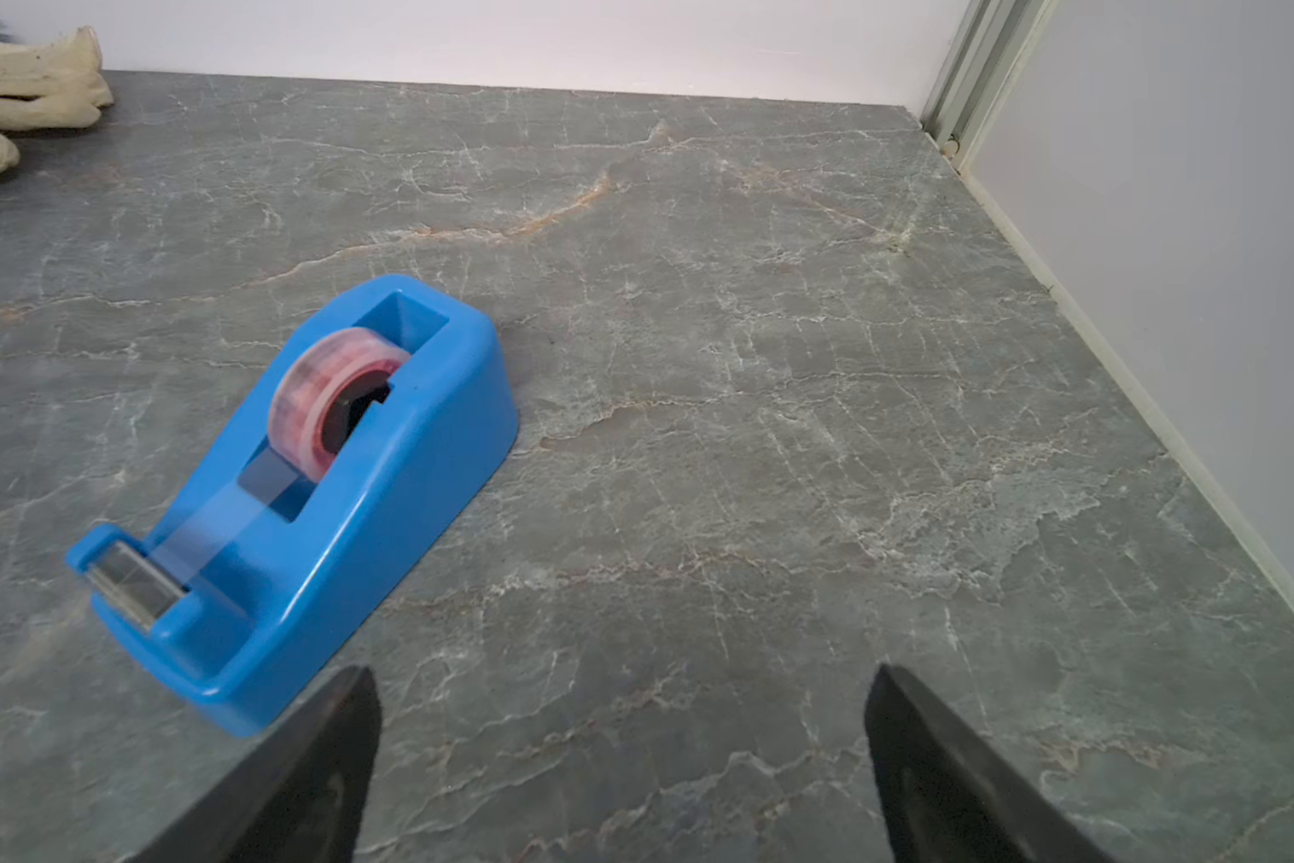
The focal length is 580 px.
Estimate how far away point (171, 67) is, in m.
0.40
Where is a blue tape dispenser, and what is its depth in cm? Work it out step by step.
Position in the image: (371, 433)
Edges: (236, 411), (400, 579)
Size in pixels = √((400 - 236)² + (579 - 411)²) = 235 px
True size ≈ 6.5 cm
Depth = focal length × true size / size in pixels = 580 × 6.5 / 235 = 16.0 cm
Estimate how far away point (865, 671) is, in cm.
16.9
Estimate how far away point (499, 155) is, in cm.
33.6
